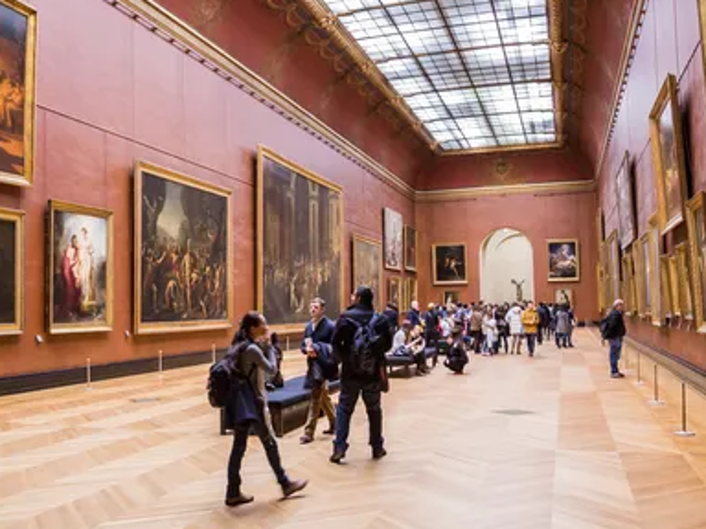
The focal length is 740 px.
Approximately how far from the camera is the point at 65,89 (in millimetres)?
12508

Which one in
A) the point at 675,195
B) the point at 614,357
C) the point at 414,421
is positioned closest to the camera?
the point at 414,421

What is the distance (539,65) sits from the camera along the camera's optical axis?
86.2ft

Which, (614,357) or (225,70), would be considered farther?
(225,70)

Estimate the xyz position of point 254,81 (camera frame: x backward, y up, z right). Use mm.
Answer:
(-19812, 4905, -2660)

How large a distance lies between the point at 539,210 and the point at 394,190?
25.8 feet

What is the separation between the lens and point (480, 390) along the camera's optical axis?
12725 millimetres

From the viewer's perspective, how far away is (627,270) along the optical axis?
1931 cm

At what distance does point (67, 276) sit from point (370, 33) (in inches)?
554

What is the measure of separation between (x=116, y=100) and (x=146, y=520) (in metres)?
10.8

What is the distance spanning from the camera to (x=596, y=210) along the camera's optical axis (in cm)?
3524

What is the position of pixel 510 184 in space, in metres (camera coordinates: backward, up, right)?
(-37.76, 3.94, 7.69)

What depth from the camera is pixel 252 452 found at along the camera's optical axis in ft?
23.4

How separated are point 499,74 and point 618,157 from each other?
7.20 meters

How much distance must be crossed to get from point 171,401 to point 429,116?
23.4 metres

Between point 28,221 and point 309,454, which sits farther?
point 28,221

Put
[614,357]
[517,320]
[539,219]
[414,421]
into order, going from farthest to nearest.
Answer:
1. [539,219]
2. [517,320]
3. [614,357]
4. [414,421]

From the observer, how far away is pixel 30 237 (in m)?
11.6

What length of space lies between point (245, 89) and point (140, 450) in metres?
13.8

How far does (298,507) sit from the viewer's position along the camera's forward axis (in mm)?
5204

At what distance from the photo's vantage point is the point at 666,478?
6.20 m

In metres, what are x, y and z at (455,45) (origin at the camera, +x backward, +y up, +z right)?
(-24.21, 6.98, 3.18)

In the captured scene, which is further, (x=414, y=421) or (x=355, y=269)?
(x=355, y=269)
